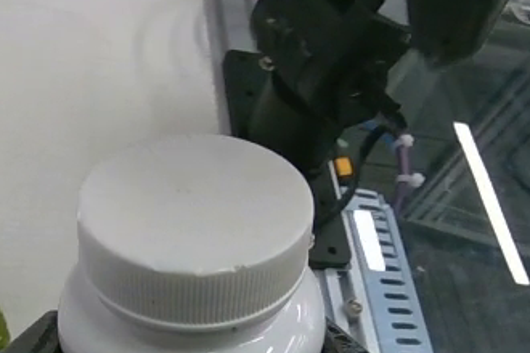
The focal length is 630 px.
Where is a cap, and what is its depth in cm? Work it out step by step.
Pixel: (195, 222)
Edges: (79, 232), (310, 232)
Size in pixels = 310 - 79 = 231 px
Actual size ≈ 3.5 cm
Depth = focal length * actual size / size in pixels = 630 * 3.5 / 231 = 9.5 cm
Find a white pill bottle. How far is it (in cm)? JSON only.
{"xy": [190, 321], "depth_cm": 9.5}
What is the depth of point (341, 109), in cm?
36.5
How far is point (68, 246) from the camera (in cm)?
37.8
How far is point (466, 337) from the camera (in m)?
0.42
